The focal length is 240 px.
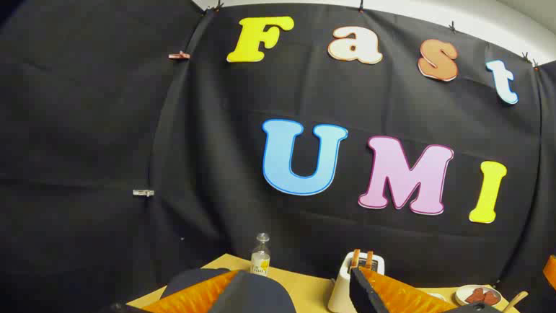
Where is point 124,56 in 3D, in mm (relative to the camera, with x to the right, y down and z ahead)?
(-670, -488, 735)

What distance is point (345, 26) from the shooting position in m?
0.965

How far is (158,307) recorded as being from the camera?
0.079 meters

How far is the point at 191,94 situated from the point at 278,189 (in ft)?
2.120

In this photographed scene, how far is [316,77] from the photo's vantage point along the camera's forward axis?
94.9 cm

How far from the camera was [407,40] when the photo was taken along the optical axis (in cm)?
88.0

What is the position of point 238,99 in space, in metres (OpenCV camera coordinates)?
(-0.179, -0.288, 0.983)

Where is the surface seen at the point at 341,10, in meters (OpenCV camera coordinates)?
(0.317, -0.914, 0.985)

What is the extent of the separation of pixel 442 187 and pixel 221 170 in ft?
3.026

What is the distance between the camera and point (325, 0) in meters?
1.023

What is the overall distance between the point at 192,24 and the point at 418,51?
48.77 inches

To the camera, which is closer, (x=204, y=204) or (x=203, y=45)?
(x=204, y=204)

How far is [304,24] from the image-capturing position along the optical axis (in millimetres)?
997

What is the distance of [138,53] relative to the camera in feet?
2.643

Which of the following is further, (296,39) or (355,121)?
(296,39)

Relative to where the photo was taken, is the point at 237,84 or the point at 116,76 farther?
the point at 237,84

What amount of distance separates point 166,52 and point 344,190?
1129mm

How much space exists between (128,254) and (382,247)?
1.098 metres

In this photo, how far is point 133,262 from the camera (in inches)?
31.58

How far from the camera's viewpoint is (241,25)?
1.048 metres

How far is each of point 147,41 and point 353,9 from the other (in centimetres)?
106.7
